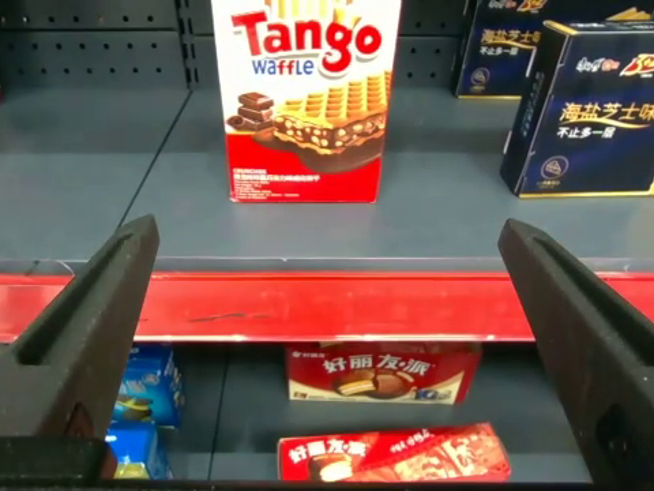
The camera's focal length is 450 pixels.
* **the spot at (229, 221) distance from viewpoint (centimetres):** 27.3
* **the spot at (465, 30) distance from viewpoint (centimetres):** 41.9
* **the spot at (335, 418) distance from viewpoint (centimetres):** 60.3
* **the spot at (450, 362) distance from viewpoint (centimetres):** 57.8
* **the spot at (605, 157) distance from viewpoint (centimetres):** 29.1
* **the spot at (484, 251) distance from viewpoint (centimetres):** 25.7
